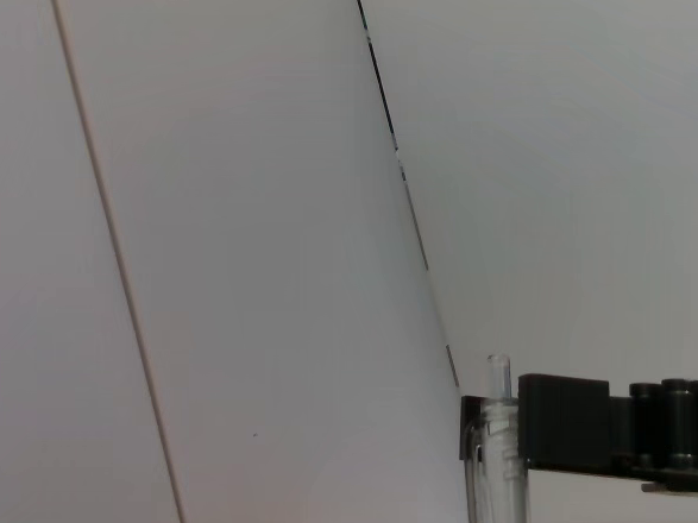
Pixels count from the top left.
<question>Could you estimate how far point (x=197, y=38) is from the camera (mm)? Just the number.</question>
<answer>522</answer>
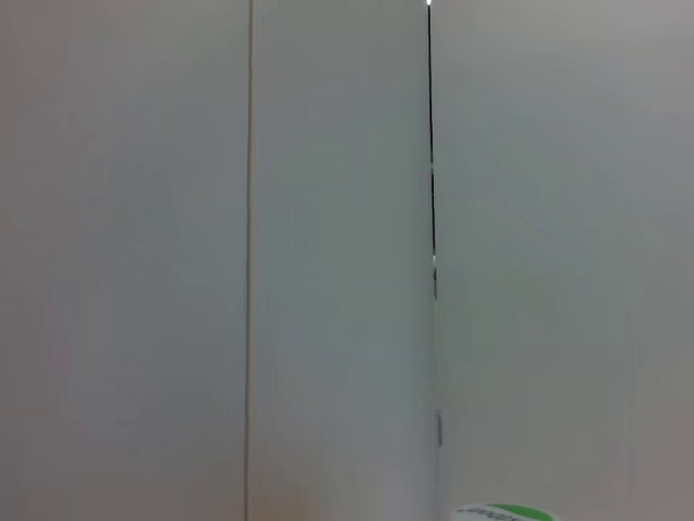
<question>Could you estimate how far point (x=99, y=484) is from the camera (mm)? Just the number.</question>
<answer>414</answer>
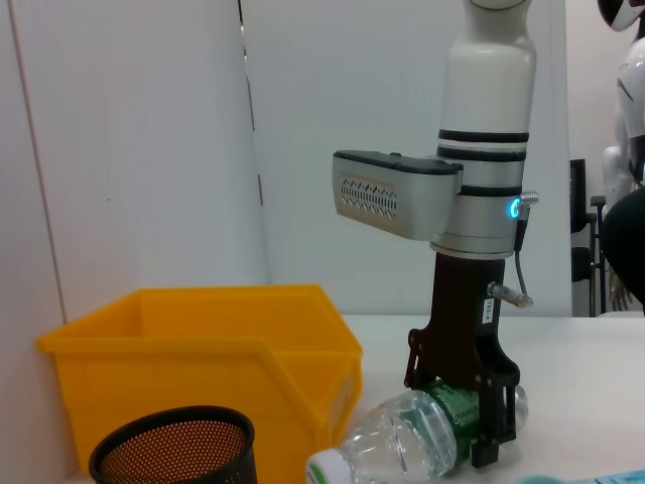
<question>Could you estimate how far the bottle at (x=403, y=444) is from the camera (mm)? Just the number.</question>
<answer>414</answer>
